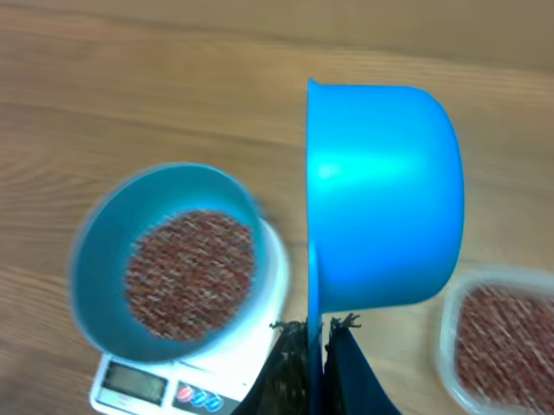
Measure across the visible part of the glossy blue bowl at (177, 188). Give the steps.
Physical span ≈ 16.3 cm
Opposite edges: (158, 166), (174, 359)
Span in pixels = √((174 − 158)² + (359 − 166)²) = 194 px
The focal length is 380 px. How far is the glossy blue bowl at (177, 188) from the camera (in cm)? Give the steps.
Distance = focal length × physical span ÷ span in pixels = 380 × 16.3 ÷ 194 = 31.9 cm
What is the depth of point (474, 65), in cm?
46.2
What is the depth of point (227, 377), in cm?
34.0
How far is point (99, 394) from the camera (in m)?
0.35
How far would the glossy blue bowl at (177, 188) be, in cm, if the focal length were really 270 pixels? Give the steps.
Distance = focal length × physical span ÷ span in pixels = 270 × 16.3 ÷ 194 = 22.7 cm
